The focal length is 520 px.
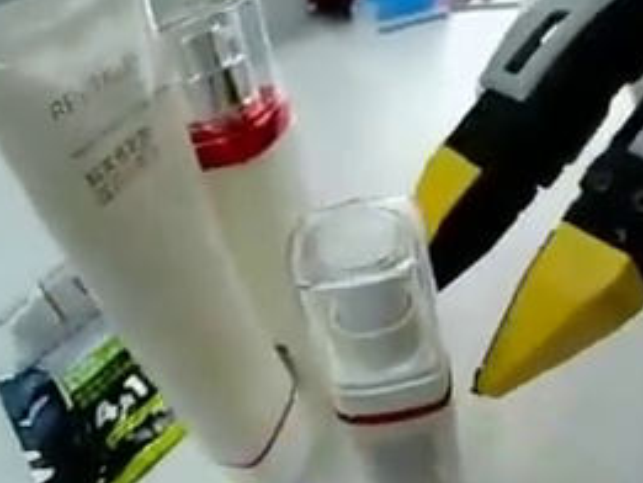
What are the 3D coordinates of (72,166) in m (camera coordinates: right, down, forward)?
(-0.055, -0.017, 0.104)

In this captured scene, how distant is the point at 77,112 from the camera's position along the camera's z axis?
0.342 feet

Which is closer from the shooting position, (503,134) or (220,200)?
(503,134)

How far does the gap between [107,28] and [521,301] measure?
0.118 metres

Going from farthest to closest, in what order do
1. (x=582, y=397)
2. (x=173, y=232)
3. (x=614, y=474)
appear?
(x=582, y=397) > (x=614, y=474) > (x=173, y=232)

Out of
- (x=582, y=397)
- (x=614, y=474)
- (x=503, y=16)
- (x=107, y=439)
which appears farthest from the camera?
(x=503, y=16)

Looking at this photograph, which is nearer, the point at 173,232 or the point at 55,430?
the point at 173,232

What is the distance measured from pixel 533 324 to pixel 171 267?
8.9cm

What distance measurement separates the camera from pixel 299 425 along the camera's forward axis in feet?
0.632

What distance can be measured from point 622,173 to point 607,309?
0.031 meters

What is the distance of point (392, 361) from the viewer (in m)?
0.107

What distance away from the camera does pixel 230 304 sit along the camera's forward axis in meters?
0.150

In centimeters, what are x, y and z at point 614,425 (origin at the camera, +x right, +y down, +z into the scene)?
(11.4, 7.1, 17.3)

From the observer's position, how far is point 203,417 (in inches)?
5.99

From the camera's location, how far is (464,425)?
0.637ft

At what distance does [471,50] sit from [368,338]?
597mm

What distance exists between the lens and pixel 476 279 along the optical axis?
0.864 feet

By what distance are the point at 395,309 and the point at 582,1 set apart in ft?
0.350

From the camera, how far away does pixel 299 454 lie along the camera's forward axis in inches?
7.58

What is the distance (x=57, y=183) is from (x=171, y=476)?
15.7 centimetres

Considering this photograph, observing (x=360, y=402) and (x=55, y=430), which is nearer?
(x=360, y=402)

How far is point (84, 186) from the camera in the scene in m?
0.108

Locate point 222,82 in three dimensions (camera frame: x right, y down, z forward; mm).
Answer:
(-30, -48, 151)
